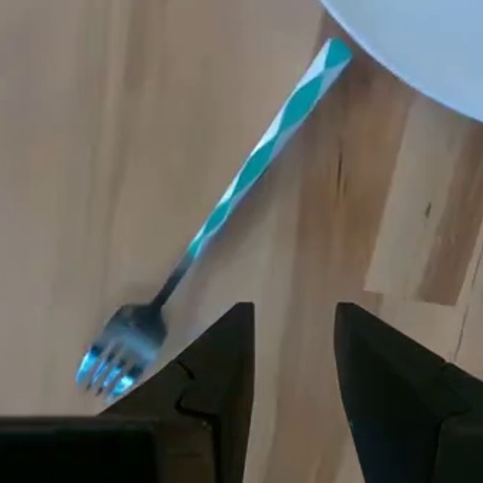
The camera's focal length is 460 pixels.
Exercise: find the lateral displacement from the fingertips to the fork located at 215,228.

Left by 0.029 metres.

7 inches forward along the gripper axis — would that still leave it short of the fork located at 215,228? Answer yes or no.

No.

